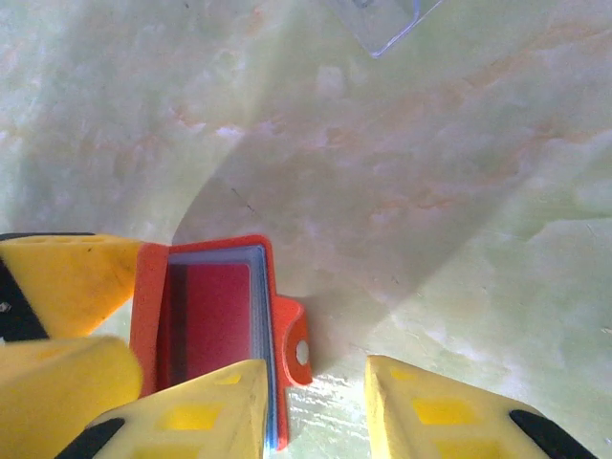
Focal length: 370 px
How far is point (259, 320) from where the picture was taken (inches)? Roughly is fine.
7 in
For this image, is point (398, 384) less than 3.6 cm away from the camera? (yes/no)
No
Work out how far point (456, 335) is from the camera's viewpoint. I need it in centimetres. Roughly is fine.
14 cm
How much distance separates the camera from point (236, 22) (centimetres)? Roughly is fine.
19 cm
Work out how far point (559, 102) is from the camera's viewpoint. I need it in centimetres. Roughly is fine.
13 cm
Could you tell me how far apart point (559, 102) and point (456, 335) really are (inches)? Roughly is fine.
4 in
